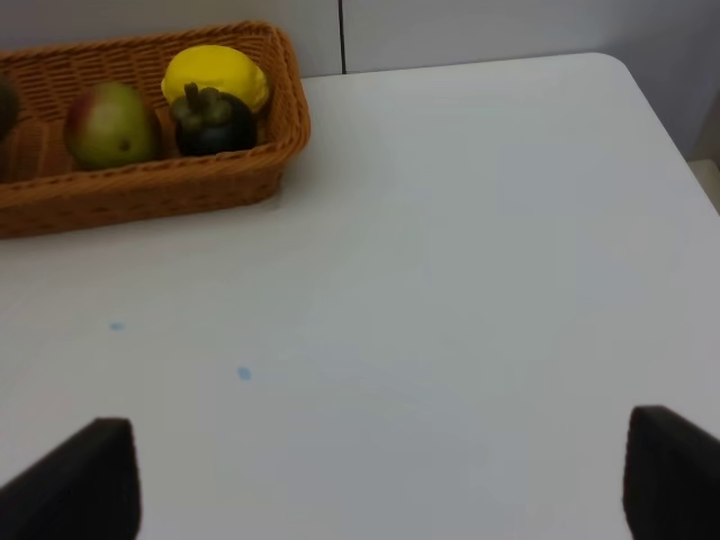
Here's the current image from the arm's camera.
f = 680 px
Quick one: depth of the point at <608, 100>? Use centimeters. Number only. 61.6
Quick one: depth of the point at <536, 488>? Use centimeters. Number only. 38.1
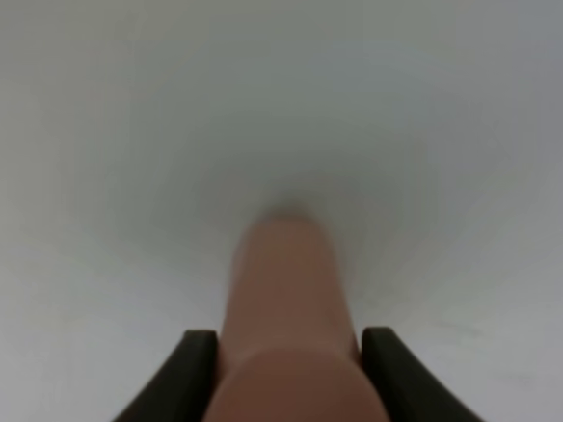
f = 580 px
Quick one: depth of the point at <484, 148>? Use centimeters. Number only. 17.3
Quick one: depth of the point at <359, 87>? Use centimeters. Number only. 16.5
